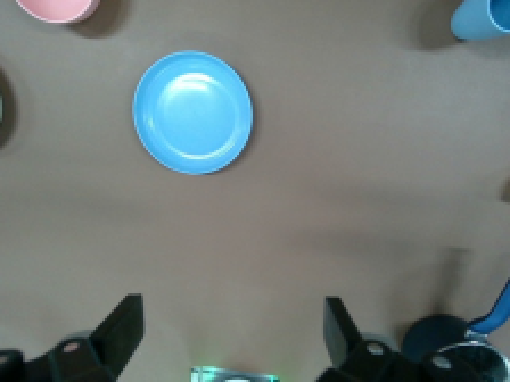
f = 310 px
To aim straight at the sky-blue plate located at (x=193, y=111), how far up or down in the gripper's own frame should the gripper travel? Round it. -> up by 15 centimeters
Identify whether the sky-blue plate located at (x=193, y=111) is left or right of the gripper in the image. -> left
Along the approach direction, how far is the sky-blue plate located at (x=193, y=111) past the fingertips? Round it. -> 38 centimeters
